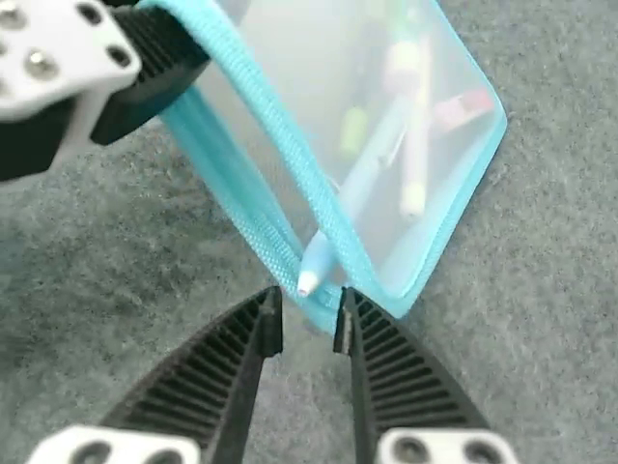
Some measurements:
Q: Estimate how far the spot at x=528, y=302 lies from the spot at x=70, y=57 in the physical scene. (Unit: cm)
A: 26.4
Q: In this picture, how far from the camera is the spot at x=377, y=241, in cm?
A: 22.1
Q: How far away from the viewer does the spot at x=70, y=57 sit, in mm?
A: 89
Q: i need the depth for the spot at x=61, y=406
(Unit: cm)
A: 19.6
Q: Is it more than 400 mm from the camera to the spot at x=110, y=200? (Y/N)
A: N.
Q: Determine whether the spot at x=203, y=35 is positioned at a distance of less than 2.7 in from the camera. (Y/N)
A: N.
